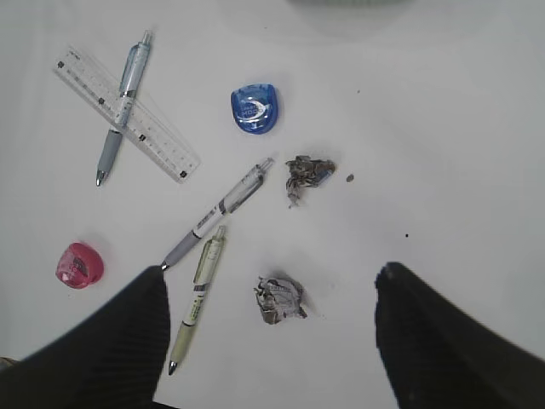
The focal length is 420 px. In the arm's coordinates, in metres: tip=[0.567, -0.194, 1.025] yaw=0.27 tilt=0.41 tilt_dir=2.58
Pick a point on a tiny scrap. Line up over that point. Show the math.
Tiny scrap: pixel (309, 172)
Spot straight below the gripper: (344, 183)
Error right in the image ≈ -0.027 m
Error up in the image ≈ 0.011 m
Image right, in the arm's axes = (cos(yaw), sin(yaw)) = (cos(0.27), sin(0.27)) = (0.964, 0.267)
Image up, in the arm's axes = (-sin(yaw), cos(yaw)) = (-0.267, 0.964)
Move = error right × image right + error up × image up = -0.027 × (0.964, 0.267) + 0.011 × (-0.267, 0.964) = (-0.029, 0.003) m
New position = tip + move = (0.567, -0.194) + (-0.029, 0.003) = (0.538, -0.191) m
Distance to move = √((-0.029)² + 0.003²) = 0.029 m
Lined up already (within 0.02 m)? 0.029 ≥ 0.02, so no
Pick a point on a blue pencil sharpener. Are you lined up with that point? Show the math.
Blue pencil sharpener: pixel (254, 104)
Spot straight below the gripper: (344, 183)
Error right in the image ≈ -0.073 m
Error up in the image ≈ 0.066 m
Image right, in the arm's axes = (cos(yaw), sin(yaw)) = (cos(0.27), sin(0.27)) = (0.964, 0.267)
Image up, in the arm's axes = (-sin(yaw), cos(yaw)) = (-0.267, 0.964)
Move = error right × image right + error up × image up = -0.073 × (0.964, 0.267) + 0.066 × (-0.267, 0.964) = (-0.088, 0.044) m
New position = tip + move = (0.567, -0.194) + (-0.088, 0.044) = (0.479, -0.150) m
Distance to move = √((-0.088)² + 0.044²) = 0.098 m
Lined up (within 0.02 m)? 0.098 ≥ 0.02, so no
